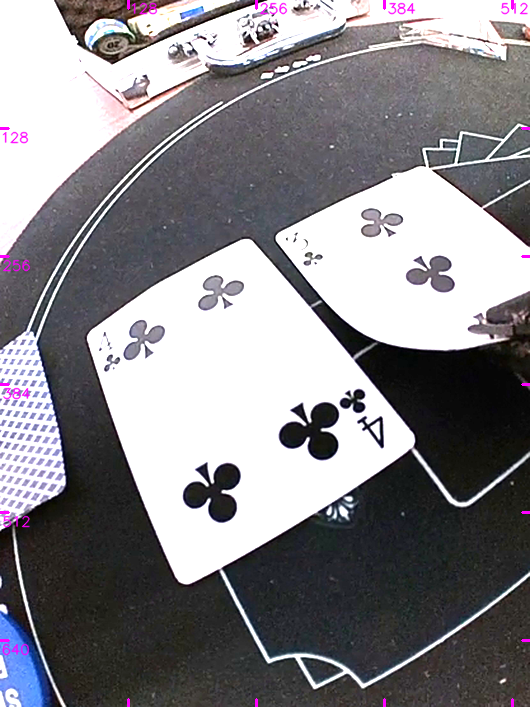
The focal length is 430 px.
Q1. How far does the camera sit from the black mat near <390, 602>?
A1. 7.4 centimeters from the camera.

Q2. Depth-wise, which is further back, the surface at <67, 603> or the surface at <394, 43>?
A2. The surface at <394, 43> is deeper.

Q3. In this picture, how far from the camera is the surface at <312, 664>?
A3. Around 7.1 centimeters.

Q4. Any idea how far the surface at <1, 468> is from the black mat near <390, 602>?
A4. roughly 11.3 centimeters

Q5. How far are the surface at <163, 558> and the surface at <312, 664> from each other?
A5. Roughly 4.1 centimeters.

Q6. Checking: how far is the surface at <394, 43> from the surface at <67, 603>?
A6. It comes to 30.4 centimeters.

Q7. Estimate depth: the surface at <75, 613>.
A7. 8.6 centimeters or so.

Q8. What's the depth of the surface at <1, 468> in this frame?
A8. Somewhere near 11.2 centimeters.

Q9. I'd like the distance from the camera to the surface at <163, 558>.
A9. Around 9.0 centimeters.

